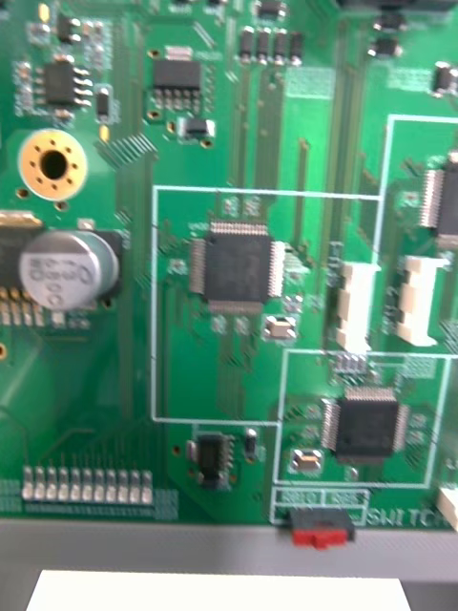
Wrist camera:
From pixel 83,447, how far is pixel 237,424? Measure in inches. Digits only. 1.0
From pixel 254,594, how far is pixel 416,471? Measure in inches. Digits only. 9.6
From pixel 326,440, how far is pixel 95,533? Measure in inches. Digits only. 1.7
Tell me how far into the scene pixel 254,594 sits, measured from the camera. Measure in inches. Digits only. 9.6
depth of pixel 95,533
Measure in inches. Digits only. 2.5
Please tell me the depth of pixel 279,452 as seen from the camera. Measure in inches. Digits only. 2.4
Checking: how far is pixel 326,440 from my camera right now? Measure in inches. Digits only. 2.4
